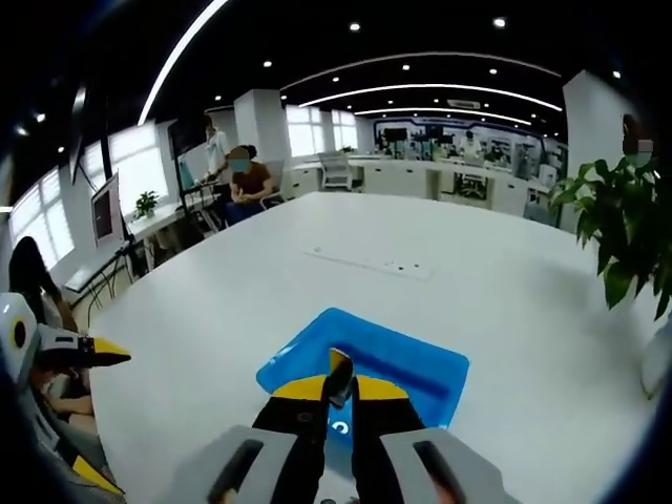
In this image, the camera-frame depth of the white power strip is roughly 40 centimeters.
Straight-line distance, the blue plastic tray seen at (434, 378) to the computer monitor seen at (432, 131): 533 centimeters.
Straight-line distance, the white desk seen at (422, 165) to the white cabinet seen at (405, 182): 29 centimeters.
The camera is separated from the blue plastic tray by 20 centimeters.
